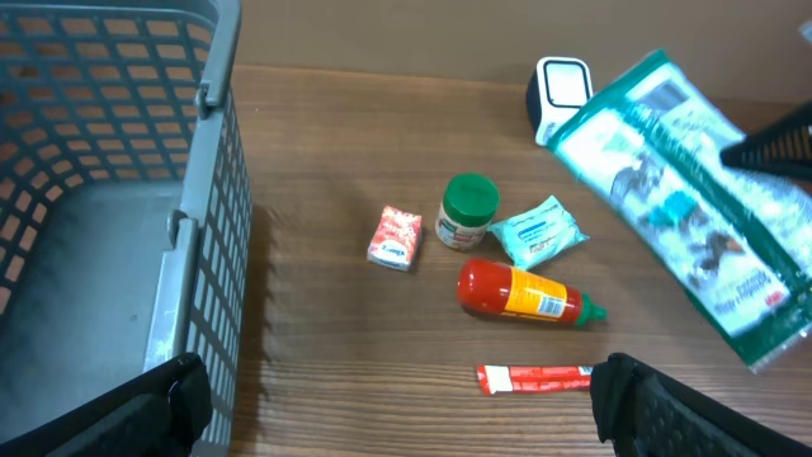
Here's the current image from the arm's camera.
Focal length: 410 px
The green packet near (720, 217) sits 38.8 cm from the gripper's fingertips.
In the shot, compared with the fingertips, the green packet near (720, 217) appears higher.
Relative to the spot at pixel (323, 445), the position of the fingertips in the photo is higher.
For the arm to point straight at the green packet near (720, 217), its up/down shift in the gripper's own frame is 7.7 cm down.
